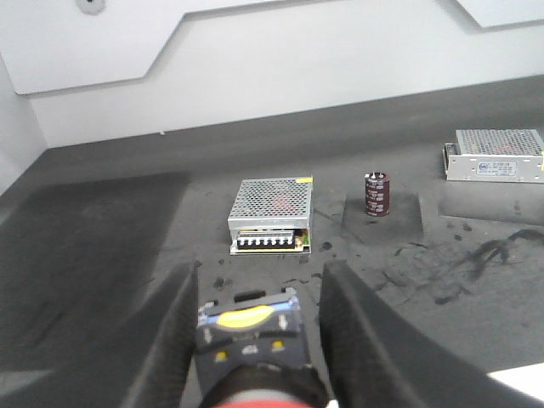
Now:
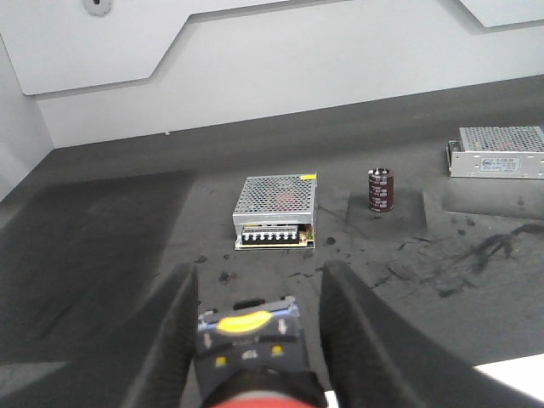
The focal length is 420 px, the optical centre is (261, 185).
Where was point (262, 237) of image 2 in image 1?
[257, 242]
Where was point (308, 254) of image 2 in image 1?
[304, 259]
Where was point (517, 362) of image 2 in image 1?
[514, 373]
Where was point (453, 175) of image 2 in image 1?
[449, 178]
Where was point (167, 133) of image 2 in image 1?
[162, 132]
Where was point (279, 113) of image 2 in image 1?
[275, 113]
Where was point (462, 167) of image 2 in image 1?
[459, 171]
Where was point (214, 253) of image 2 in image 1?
[209, 258]
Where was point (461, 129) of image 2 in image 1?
[458, 132]
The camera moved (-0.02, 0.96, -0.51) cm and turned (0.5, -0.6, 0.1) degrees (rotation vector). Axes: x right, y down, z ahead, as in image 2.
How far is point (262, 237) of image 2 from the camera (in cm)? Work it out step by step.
Match in image 1: (257, 242)
Lens distortion: small
Corrected for the turn = (257, 242) rotated by (-0.5, 0.6, -0.1) degrees = (261, 246)
Disparity in y = 246 - 237 = 9 px, too small to triangulate
Estimated depth ≈ 49.8 cm
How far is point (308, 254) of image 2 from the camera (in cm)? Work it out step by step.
Match in image 1: (304, 259)
Lens distortion: small
Corrected for the turn = (304, 259) rotated by (-0.5, 0.6, -0.1) degrees = (309, 263)
Disparity in y = 263 - 254 = 9 px, too small to triangulate
Estimated depth ≈ 48.2 cm
